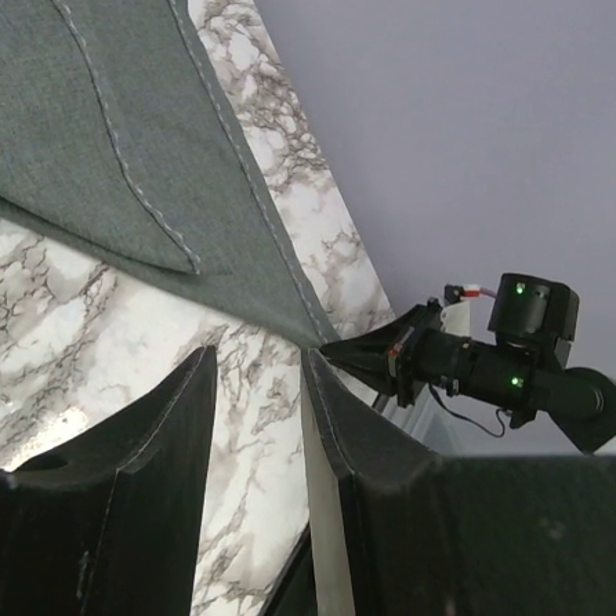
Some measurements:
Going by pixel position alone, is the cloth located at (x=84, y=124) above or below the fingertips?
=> The cloth located at (x=84, y=124) appears above the fingertips in the picture.
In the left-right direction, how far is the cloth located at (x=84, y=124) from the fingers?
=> Maybe 135 millimetres to the left.
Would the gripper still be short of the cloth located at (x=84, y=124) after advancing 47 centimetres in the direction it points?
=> No
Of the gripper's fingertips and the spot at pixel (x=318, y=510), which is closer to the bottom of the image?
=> The spot at pixel (x=318, y=510) is nearer the bottom of the image than the gripper's fingertips.
